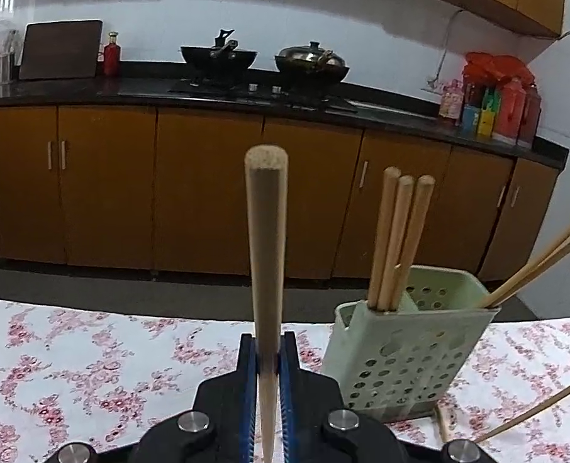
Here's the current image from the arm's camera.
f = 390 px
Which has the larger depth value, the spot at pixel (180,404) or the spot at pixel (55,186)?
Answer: the spot at pixel (55,186)
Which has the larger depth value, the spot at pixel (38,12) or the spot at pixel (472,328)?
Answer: the spot at pixel (38,12)
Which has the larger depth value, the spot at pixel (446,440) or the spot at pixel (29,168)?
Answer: the spot at pixel (29,168)
